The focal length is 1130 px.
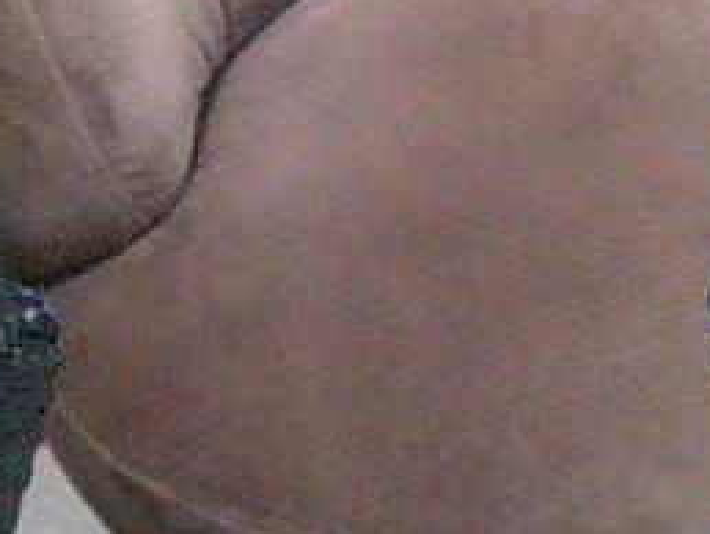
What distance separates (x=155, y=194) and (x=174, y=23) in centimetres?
10.7

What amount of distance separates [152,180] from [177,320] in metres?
0.088

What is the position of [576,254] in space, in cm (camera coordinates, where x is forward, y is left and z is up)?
(60.1, -11.8, 0.6)

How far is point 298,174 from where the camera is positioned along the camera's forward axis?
68.3cm

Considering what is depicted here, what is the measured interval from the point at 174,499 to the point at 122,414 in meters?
0.056

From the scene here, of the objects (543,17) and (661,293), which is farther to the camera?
(543,17)

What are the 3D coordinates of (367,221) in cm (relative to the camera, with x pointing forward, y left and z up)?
(64.0, -0.7, 2.6)

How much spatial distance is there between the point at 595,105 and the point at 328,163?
0.538 ft

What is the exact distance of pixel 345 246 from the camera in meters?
0.632

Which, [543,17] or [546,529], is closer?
[546,529]

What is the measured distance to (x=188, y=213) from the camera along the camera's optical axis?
2.240ft

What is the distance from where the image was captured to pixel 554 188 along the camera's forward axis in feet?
2.078

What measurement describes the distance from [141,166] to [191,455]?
0.169m

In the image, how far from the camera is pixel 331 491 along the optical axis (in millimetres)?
563

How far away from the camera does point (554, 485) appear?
54.6 cm

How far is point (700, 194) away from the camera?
619 millimetres

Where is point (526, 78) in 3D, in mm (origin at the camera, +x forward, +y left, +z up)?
(707, -108, 118)

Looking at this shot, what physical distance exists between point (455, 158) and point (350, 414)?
0.176m

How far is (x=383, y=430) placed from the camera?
56.7 centimetres

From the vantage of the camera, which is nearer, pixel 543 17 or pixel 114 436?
pixel 114 436

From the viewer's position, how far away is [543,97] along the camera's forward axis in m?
0.690
